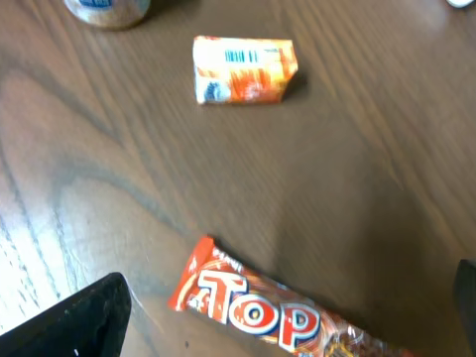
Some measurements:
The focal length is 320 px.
Relative to the hand, does the red snack bar wrapper fall on the left or right? Answer: Left.
Tool tip moves 3 inches along its heading. Still short of the green-lidded jar afterwards? Reply YES or NO. Answer: YES.
Is the green-lidded jar left or right of the robot hand? Answer: Left.
State the up/down offset of the green-lidded jar from the gripper's pointing line in the gripper frame. Answer: 3.3 inches up.
Advance the TCP 7.3 inches along its approach direction: would it remain short of the red snack bar wrapper? Reply YES or NO. Answer: NO.
